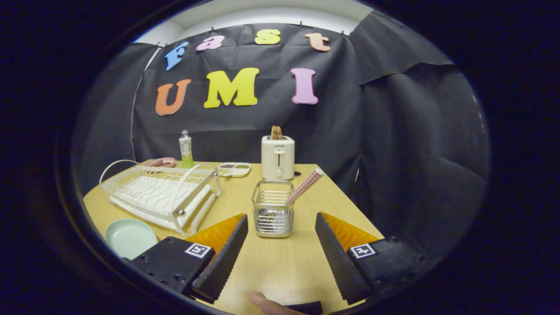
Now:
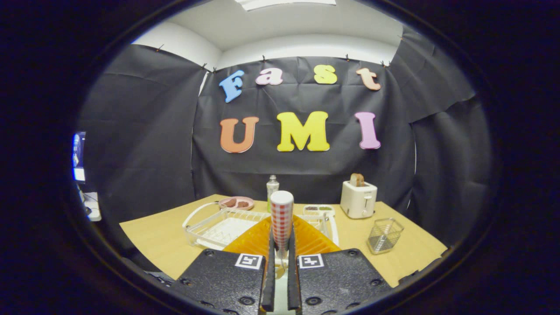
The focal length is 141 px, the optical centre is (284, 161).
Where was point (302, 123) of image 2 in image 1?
[231, 79]
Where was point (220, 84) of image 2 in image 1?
[166, 56]
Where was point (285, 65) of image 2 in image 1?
[229, 32]
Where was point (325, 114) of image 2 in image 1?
[256, 70]
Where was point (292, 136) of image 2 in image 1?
[219, 93]
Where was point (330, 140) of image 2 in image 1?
[258, 94]
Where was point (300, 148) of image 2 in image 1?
[226, 103]
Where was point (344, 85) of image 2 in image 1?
[286, 45]
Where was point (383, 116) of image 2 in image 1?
[327, 74]
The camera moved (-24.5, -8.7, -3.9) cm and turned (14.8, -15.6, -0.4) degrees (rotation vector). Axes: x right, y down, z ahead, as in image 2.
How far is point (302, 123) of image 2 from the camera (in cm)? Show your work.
In image 1: (231, 79)
Lens distortion: too large to triangulate
Estimated depth ≈ 93.1 cm
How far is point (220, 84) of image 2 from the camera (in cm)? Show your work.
In image 1: (166, 56)
Lens distortion: too large to triangulate
Estimated depth ≈ 102.6 cm
